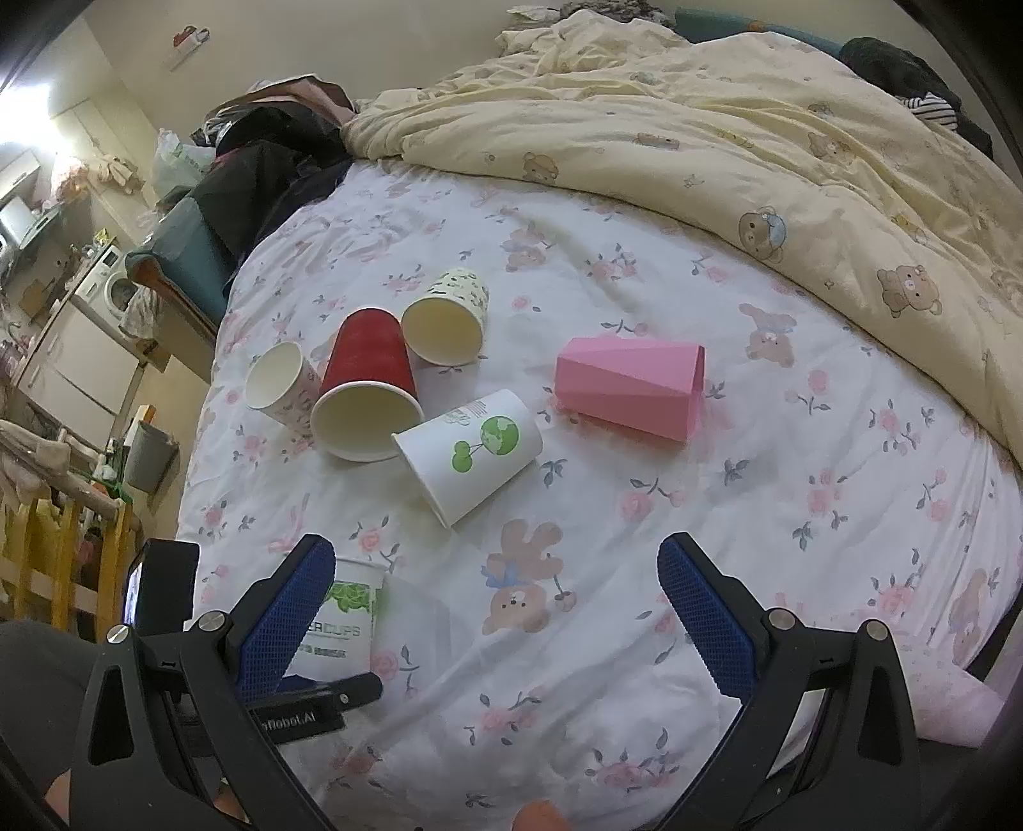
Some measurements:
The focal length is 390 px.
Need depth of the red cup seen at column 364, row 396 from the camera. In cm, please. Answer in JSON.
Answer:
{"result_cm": 26.7}
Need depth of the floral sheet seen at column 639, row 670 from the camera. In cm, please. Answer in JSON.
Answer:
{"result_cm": 18.0}
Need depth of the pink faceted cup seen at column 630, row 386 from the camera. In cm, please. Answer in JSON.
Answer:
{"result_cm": 23.0}
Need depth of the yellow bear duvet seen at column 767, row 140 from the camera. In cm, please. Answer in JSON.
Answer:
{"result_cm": 30.9}
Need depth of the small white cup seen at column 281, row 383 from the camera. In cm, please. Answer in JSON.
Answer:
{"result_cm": 30.1}
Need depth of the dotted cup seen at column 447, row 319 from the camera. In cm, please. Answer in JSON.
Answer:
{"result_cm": 30.6}
